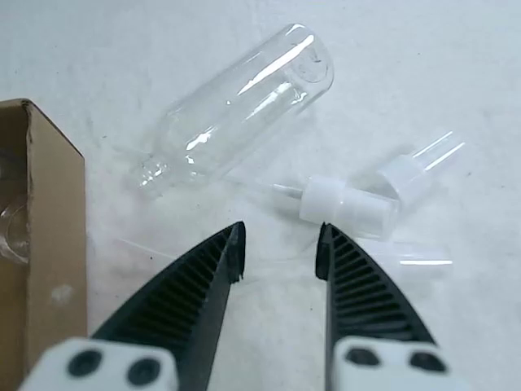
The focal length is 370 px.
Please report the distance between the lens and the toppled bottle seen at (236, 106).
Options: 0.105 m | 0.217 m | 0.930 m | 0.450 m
0.217 m
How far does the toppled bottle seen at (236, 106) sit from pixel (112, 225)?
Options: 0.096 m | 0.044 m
0.096 m
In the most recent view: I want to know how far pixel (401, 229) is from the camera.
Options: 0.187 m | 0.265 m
0.187 m
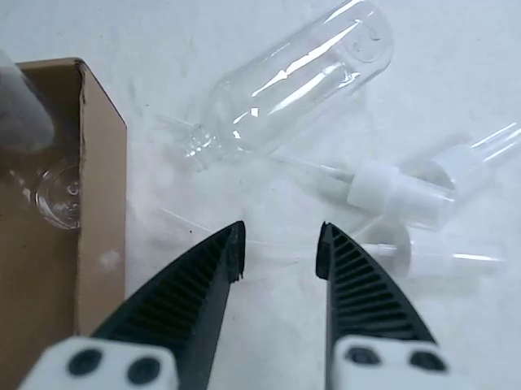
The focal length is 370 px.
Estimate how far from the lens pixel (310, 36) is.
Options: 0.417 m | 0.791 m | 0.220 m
0.220 m
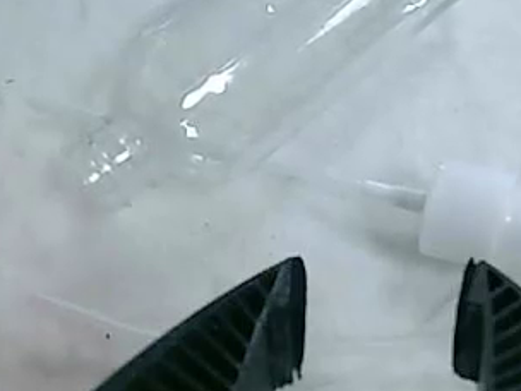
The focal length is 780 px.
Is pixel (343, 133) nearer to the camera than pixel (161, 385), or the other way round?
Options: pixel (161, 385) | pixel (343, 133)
pixel (161, 385)
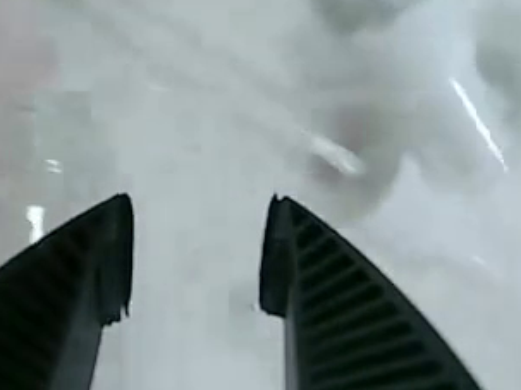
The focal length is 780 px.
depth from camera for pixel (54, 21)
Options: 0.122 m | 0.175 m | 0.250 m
0.175 m
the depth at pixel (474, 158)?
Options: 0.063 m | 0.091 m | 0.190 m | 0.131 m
0.190 m
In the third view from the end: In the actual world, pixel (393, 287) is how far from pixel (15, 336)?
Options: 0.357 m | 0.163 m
0.163 m
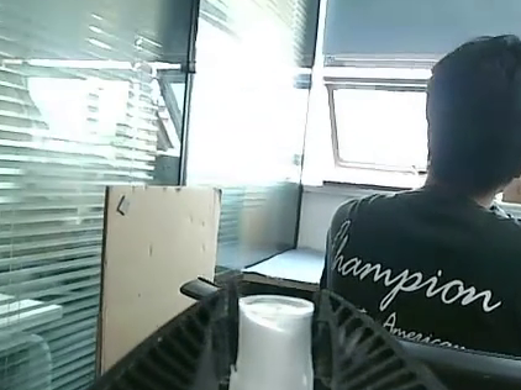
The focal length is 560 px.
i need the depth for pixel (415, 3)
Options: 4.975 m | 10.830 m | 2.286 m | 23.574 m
2.286 m
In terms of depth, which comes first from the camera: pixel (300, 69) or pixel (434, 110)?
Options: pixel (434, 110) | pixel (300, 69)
pixel (434, 110)
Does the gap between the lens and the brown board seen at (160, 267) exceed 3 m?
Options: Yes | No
No
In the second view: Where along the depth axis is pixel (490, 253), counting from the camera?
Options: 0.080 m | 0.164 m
0.164 m
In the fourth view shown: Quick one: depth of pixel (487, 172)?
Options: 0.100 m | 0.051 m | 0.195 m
0.195 m
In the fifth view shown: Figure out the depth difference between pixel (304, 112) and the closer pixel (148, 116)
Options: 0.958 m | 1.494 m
0.958 m
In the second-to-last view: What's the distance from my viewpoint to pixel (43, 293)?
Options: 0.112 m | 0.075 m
0.112 m
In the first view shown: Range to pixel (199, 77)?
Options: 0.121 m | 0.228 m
0.228 m
